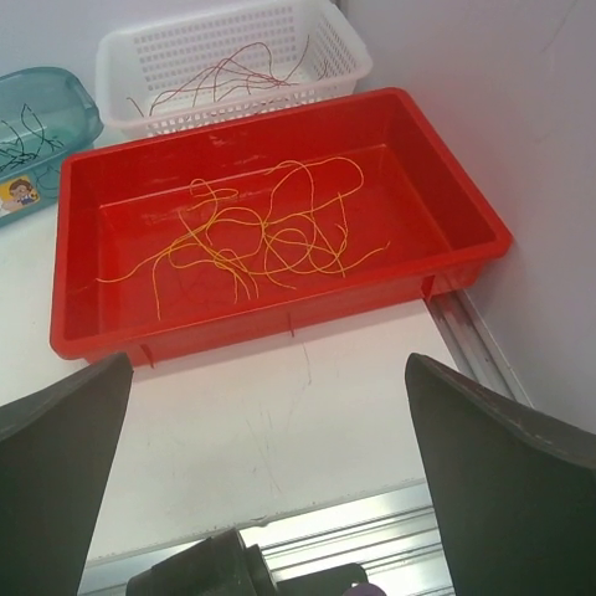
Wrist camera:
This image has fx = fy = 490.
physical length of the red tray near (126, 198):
17.2 in
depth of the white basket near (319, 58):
29.7 in
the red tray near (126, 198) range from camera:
25.2 in
